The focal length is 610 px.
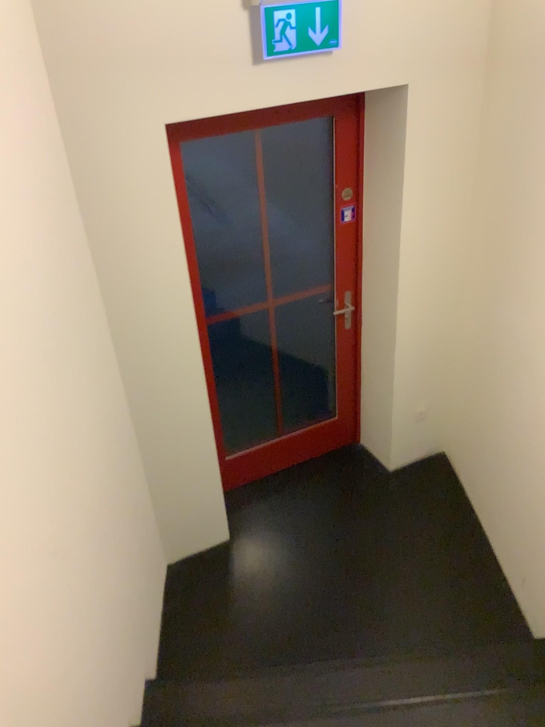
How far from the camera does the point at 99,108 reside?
2006mm

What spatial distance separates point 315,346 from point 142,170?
2439 millimetres

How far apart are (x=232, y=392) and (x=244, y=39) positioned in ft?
8.86

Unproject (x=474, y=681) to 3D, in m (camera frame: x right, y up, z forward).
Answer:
(0.76, -1.23, 2.30)

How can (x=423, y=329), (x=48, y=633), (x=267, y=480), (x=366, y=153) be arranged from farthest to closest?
(x=267, y=480) → (x=423, y=329) → (x=366, y=153) → (x=48, y=633)

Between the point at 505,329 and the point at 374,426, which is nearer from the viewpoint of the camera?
the point at 505,329

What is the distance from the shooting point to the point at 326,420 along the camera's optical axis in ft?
12.2

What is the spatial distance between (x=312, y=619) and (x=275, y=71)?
2.32 metres

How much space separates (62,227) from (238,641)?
1.93 meters

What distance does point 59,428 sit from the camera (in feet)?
5.57

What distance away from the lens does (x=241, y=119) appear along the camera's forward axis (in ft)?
7.72

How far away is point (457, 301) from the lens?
3.16m

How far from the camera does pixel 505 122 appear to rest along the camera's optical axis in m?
2.39

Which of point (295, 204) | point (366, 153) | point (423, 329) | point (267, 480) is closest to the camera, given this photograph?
point (366, 153)

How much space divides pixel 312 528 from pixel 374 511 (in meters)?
0.36

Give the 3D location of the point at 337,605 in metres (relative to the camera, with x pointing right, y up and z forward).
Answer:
(0.31, -1.17, 2.86)

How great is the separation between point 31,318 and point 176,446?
4.43 feet

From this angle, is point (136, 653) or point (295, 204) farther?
point (295, 204)

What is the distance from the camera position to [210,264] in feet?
13.9

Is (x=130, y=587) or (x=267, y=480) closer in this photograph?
(x=130, y=587)

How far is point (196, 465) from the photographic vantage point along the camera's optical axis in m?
2.89

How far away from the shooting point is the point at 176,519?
9.83ft

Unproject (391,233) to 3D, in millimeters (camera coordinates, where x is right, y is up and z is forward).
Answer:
(576, 586, 2914)
